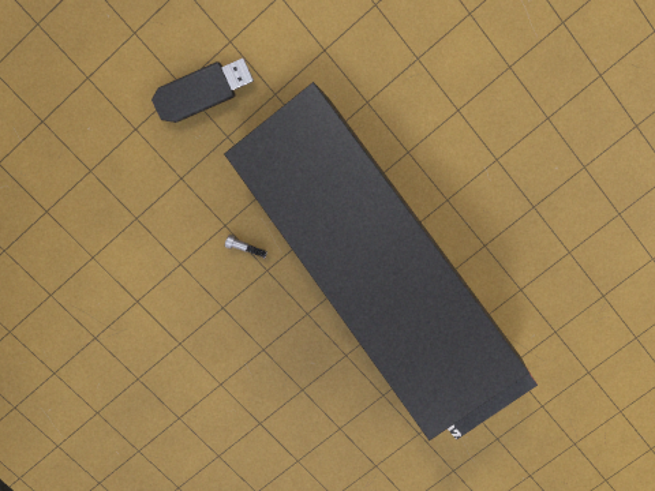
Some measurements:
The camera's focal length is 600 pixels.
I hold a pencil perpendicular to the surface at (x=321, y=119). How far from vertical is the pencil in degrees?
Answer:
17
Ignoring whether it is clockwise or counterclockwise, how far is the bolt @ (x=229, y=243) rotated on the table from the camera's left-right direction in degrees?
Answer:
21
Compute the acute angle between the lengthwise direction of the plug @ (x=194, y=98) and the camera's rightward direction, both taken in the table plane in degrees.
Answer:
24
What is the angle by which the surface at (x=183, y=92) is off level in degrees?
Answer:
0
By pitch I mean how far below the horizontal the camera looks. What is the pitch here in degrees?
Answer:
75
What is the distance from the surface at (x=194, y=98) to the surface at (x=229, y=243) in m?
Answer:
0.08
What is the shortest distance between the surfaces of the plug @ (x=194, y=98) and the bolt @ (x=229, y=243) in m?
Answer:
0.06
